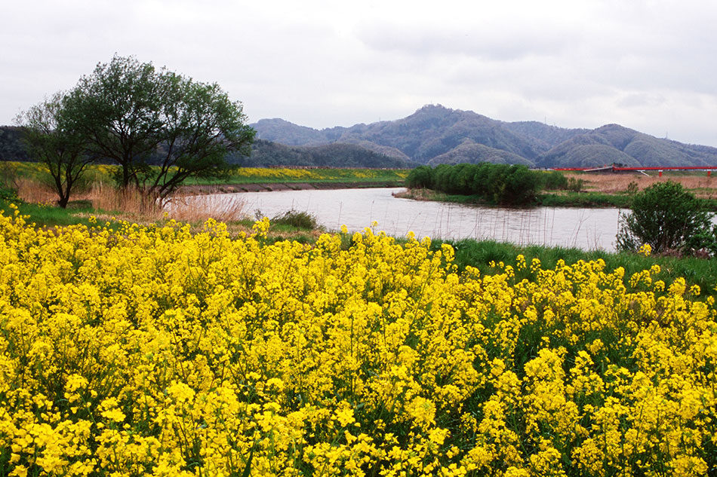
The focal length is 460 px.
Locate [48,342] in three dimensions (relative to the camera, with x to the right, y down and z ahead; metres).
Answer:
(-2.31, 0.78, 3.41)

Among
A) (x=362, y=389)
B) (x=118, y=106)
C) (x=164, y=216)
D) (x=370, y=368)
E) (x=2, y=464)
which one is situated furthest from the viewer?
(x=118, y=106)

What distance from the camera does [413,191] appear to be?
6047 centimetres

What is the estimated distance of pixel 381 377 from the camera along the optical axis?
11.3ft

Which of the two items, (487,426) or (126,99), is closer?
(487,426)

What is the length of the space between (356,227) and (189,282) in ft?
53.0

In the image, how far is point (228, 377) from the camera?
3.48 meters

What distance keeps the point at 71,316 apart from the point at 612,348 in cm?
540

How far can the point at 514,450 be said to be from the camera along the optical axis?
9.67 feet

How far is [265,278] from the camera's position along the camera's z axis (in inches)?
194

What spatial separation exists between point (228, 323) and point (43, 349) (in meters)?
1.31

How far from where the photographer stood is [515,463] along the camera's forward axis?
308cm

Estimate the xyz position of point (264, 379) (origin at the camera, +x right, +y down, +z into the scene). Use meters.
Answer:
(-0.71, 1.07, 3.47)

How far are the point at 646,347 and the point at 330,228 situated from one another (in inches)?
542

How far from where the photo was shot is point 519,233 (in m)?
19.9

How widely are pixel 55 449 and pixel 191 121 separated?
2393 centimetres

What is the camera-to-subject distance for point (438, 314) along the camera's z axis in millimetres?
4602

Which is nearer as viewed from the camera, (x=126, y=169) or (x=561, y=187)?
(x=126, y=169)

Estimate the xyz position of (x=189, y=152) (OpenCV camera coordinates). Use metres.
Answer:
(-8.94, -4.56, 24.20)

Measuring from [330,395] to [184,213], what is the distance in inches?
514

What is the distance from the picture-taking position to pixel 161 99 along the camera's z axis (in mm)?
23031

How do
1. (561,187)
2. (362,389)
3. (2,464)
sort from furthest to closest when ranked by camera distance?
(561,187) > (362,389) > (2,464)

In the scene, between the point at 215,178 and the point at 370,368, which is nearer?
the point at 370,368
